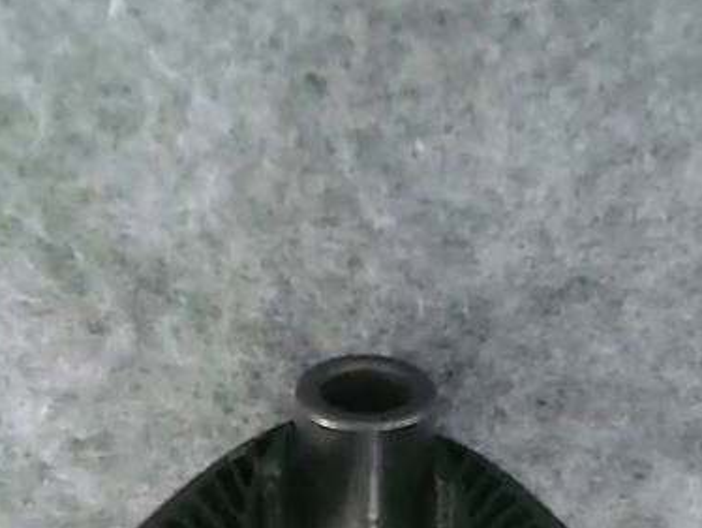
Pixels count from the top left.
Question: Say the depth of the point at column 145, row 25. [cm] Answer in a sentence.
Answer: It's 11.1 centimeters away.

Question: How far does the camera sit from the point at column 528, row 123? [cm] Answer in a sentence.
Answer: It's about 10.9 centimeters away.

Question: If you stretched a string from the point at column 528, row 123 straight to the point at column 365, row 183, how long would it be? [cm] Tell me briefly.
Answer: Best guess: 2.3 centimeters.

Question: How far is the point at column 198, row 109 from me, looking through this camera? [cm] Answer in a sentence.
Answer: The point at column 198, row 109 sits about 11.4 centimeters away.

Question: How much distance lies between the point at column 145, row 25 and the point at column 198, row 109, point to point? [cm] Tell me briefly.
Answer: Roughly 1.2 centimeters.

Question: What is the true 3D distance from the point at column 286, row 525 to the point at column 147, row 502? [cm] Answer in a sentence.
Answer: It's about 3.2 centimeters.

